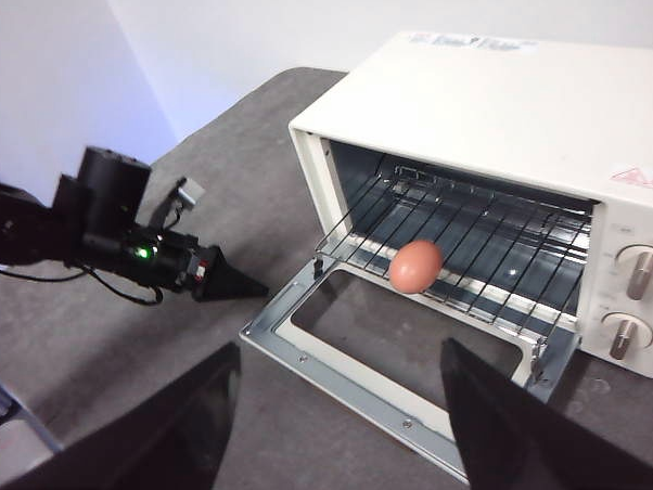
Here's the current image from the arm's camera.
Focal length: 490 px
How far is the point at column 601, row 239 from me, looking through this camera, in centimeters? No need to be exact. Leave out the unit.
34
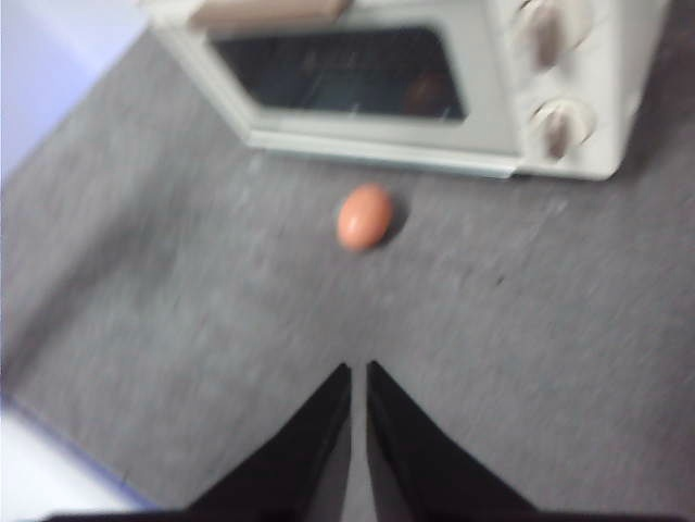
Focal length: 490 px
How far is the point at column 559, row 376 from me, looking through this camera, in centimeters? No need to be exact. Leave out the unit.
31
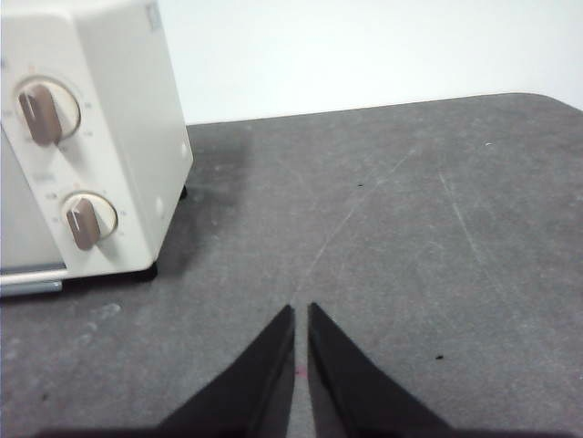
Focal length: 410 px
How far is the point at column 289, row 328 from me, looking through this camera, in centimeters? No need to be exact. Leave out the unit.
10
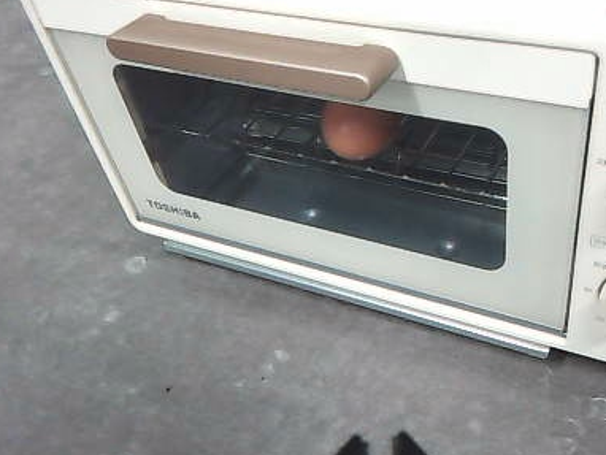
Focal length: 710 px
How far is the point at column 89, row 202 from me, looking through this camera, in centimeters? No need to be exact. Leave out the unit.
58
